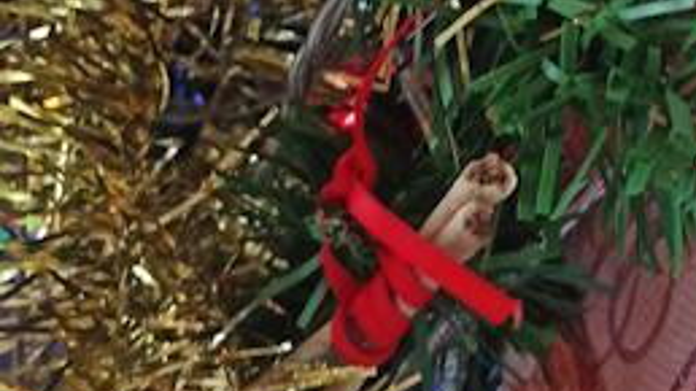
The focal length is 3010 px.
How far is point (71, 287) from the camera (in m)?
0.385
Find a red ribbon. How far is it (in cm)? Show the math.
Location: (395, 244)
Edge pixels: (368, 68), (395, 351)
Apparent size = sqrt((395 - 368)^2 + (351 - 68)^2) = 284 px
Physical size: about 3.7 cm
Distance = focal length * physical size / apparent size = 3010 * 3.7 / 284 = 39.2 cm
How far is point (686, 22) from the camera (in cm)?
38.1
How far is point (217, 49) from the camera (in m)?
0.413
